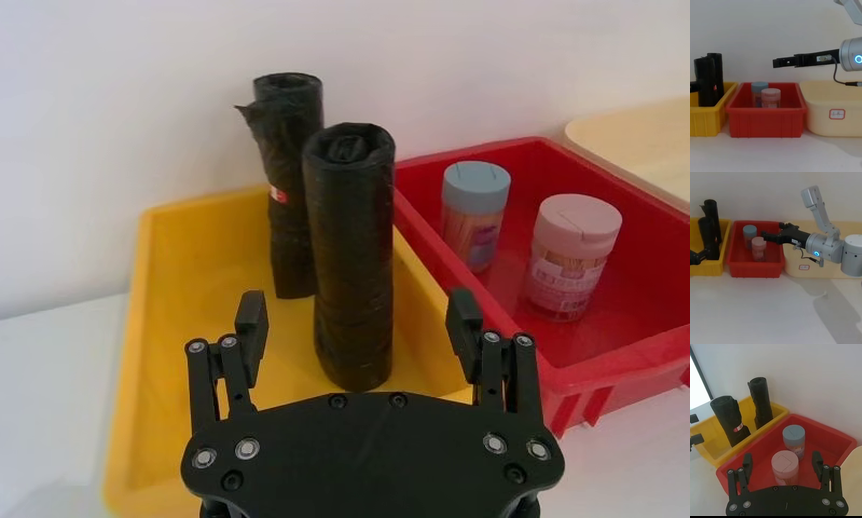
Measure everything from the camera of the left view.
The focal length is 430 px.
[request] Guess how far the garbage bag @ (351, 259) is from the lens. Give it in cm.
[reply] 20.5cm
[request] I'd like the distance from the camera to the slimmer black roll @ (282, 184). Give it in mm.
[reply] 292mm
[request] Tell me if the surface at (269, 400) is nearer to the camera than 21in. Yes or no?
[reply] yes
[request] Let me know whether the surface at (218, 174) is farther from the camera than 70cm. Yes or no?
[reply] no
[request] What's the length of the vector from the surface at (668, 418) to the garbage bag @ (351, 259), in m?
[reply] 0.223m
